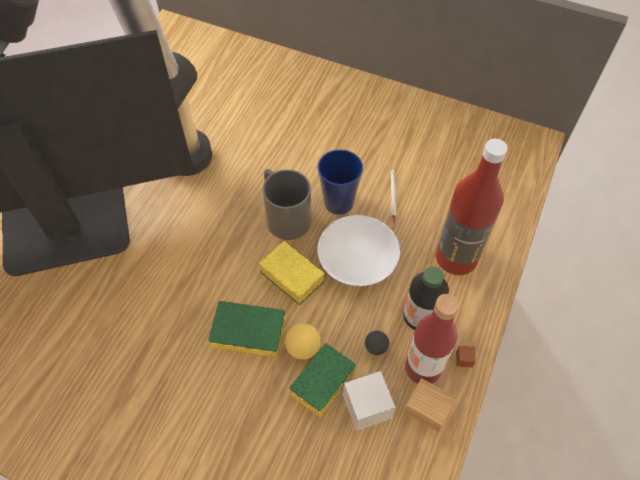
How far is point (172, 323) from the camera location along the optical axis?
1.08 m

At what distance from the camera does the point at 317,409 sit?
96.7cm

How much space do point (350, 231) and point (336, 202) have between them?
2.30 inches

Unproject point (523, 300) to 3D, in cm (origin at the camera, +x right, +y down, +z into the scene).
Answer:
(56.4, 16.8, 178.3)

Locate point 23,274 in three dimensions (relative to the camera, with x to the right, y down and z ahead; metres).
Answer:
(-0.517, 0.060, 1.122)

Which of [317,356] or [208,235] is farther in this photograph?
[208,235]

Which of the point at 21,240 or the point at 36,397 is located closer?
the point at 36,397

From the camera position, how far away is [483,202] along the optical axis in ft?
3.13

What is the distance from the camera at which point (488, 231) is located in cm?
101.8

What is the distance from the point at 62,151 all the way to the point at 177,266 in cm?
27.0

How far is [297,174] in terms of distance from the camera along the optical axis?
3.680 feet

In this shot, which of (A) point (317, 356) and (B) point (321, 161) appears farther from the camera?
(B) point (321, 161)

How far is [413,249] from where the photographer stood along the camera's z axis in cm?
115.4

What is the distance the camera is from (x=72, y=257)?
113.3 cm

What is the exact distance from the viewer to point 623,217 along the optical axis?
1928 mm

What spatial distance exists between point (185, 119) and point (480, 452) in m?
1.05

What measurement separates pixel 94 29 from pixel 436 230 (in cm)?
175.1
